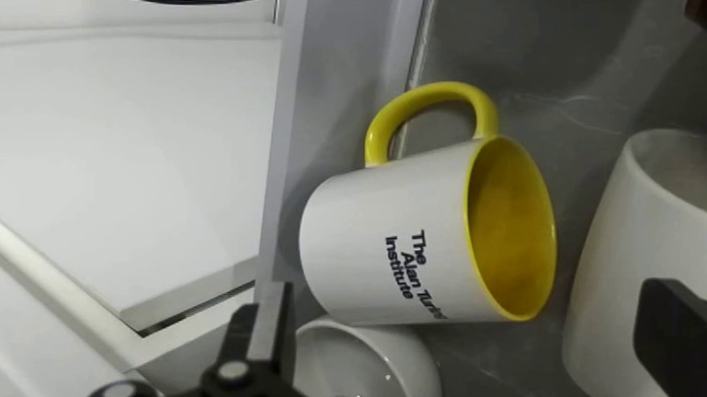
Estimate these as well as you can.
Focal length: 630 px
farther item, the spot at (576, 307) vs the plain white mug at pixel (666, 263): The spot at (576, 307)
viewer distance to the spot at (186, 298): 36 centimetres
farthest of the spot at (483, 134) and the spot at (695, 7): The spot at (483, 134)
